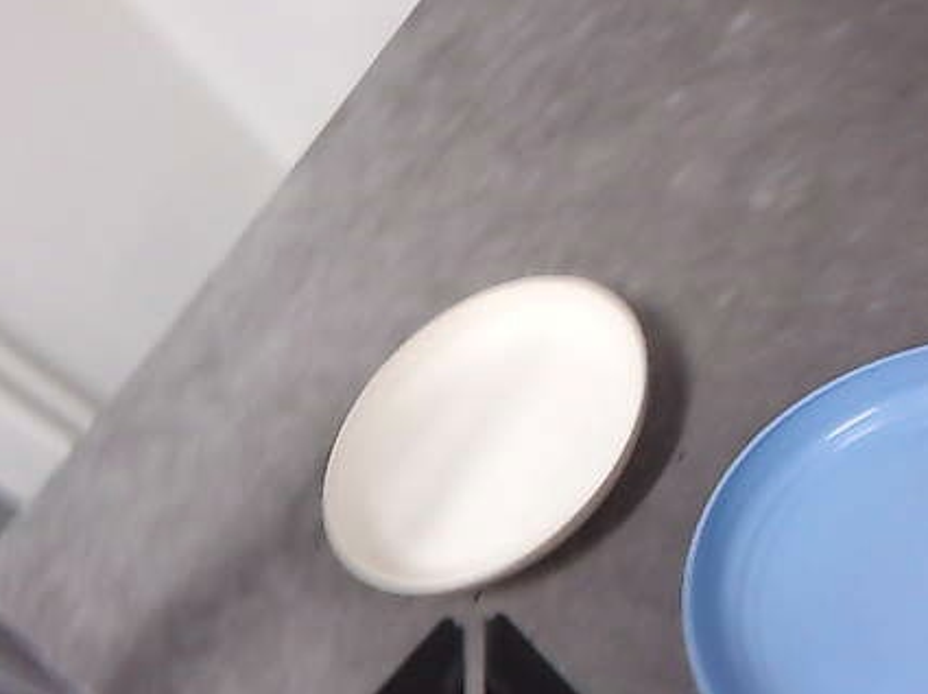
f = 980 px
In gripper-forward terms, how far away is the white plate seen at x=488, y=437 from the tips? Estimated 15.5 in.
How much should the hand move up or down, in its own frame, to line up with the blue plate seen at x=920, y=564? In the gripper's frame, the vertical correction needed to align with the blue plate seen at x=920, y=564 is 4.4 in down.
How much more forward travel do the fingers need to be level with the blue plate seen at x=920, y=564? I'd say 8.5 in.
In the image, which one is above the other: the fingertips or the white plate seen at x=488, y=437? In the image, the white plate seen at x=488, y=437 is above the fingertips.
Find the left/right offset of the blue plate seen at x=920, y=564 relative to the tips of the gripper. Roughly 6.5 in right for the blue plate seen at x=920, y=564.
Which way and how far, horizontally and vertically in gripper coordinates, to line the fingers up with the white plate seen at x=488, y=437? The in-plane displacement from the gripper axis to the white plate seen at x=488, y=437 amounts to 0.4 in right and 5.3 in down.
